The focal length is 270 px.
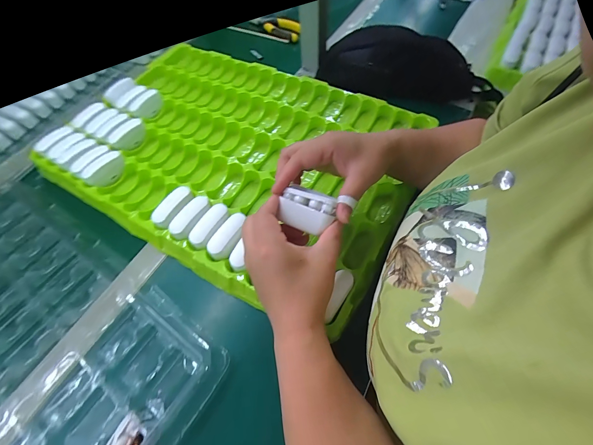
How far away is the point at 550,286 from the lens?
16.3 cm

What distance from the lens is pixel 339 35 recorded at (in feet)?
2.06

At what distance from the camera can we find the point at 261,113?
493 mm

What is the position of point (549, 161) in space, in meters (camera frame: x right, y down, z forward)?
(0.181, -0.044, 0.195)

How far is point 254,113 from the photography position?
0.49 meters

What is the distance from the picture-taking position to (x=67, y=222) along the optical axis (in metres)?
0.41

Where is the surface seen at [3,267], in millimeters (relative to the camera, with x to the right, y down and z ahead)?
(-393, 61, 366)

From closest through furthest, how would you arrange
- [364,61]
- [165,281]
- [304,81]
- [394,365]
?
[394,365], [165,281], [364,61], [304,81]

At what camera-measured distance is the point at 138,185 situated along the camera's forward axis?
0.42 meters

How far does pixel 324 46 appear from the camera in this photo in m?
0.56

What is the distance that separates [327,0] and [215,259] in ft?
1.59

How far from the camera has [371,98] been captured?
1.537 ft

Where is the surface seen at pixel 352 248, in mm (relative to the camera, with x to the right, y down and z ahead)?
(78, 36, 376)

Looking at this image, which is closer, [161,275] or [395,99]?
[161,275]

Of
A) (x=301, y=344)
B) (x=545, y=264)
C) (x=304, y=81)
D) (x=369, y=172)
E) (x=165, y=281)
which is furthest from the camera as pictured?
(x=304, y=81)

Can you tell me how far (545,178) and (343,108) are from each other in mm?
360

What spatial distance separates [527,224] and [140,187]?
462mm

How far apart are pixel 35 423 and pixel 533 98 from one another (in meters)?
0.57

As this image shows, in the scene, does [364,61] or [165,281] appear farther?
[364,61]

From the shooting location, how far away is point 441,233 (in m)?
0.24

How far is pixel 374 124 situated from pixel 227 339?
41.4 centimetres

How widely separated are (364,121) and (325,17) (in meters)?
0.21

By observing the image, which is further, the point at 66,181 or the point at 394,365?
the point at 66,181
